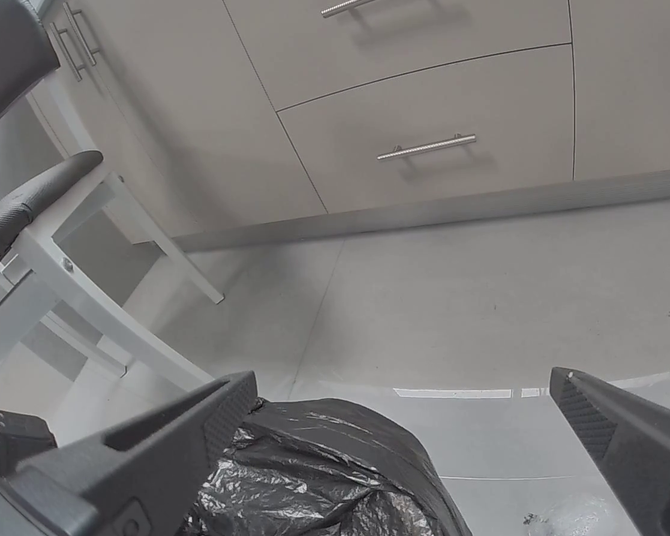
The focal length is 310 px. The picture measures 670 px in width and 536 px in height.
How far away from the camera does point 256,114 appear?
493mm

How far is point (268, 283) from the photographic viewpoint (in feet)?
2.438

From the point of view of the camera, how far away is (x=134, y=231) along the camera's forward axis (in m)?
0.942

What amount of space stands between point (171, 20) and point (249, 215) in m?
0.424

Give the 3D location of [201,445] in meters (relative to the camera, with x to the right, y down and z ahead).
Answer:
(-0.034, 0.045, 0.073)

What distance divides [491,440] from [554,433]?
7.9cm

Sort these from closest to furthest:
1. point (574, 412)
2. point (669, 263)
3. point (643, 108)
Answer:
point (574, 412)
point (643, 108)
point (669, 263)

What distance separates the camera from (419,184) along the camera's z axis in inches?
19.81

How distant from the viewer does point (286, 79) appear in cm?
42.6

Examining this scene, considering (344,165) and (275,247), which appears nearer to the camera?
(344,165)

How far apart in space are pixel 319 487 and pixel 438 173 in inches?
17.82

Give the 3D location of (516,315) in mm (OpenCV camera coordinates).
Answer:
(273, 80, 427)

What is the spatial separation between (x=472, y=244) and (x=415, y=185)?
0.168 metres

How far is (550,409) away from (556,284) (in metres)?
0.203

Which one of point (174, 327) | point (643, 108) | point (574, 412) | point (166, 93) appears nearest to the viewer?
point (574, 412)

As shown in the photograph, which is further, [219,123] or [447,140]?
[219,123]

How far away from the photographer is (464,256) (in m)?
0.547

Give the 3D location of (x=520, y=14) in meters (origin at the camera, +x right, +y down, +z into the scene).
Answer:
(0.213, -0.302, 0.252)

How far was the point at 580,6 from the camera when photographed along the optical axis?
0.696 feet

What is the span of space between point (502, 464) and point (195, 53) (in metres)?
0.739

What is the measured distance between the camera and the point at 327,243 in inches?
29.79

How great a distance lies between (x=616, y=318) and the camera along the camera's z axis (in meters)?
0.337

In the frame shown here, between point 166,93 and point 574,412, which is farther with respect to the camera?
point 166,93
